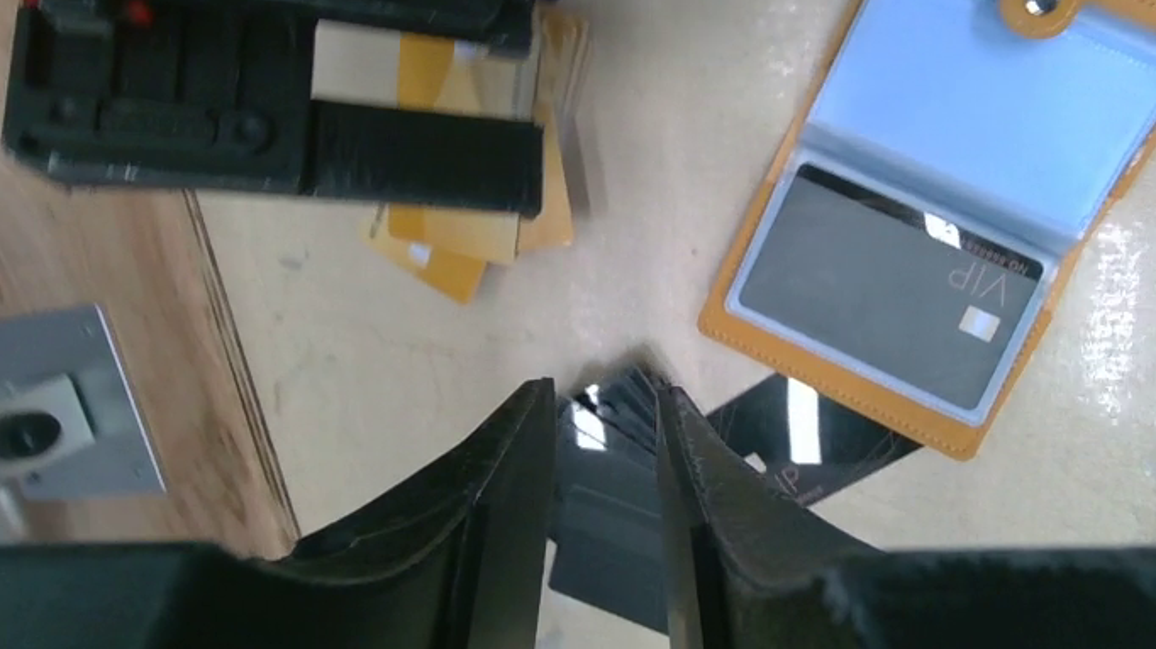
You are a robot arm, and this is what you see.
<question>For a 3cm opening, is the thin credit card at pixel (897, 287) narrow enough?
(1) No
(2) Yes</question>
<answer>1</answer>
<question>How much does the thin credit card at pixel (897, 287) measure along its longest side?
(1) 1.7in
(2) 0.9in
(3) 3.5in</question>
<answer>3</answer>
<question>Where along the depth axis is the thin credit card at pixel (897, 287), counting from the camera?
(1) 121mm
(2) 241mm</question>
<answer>2</answer>
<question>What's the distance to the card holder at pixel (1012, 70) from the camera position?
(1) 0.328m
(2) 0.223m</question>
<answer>2</answer>
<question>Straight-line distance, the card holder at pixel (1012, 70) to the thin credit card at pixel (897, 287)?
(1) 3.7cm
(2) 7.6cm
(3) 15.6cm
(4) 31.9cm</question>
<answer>2</answer>
